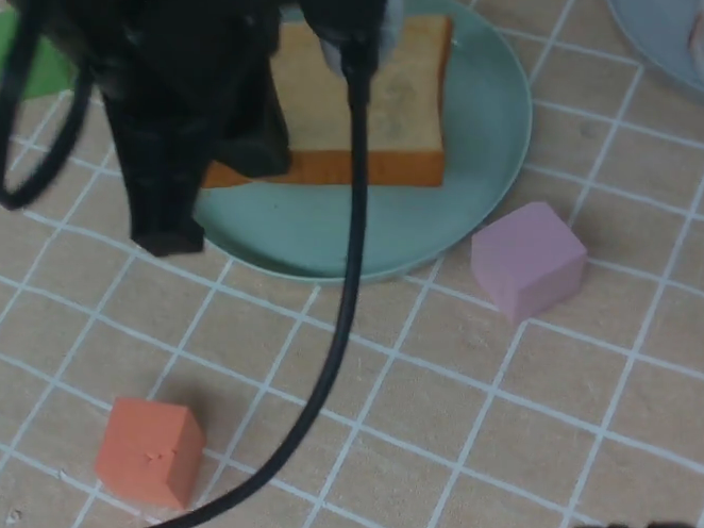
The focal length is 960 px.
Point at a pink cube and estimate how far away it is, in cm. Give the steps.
Pixel: (528, 246)
Edge pixels: (482, 287), (574, 236)
Span in pixels = √((574 − 482)² + (287 − 236)²) = 105 px
Real span ≈ 4.5 cm
Depth = focal length × real span ÷ span in pixels = 960 × 4.5 ÷ 105 = 41.1 cm
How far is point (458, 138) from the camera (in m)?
0.488
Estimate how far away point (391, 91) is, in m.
0.453
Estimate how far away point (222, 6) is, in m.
0.332
